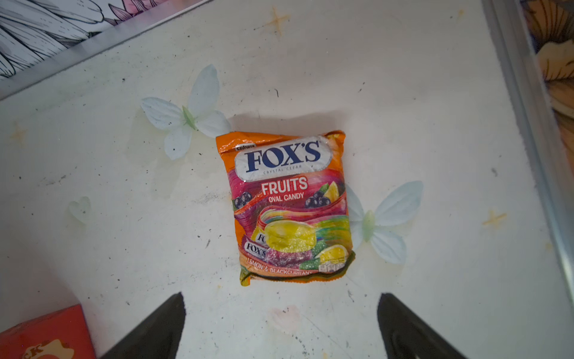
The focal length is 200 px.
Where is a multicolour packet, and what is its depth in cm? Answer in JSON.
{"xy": [284, 171], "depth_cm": 19.5}
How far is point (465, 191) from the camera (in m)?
0.21
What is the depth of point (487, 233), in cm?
20.7
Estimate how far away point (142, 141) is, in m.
0.25
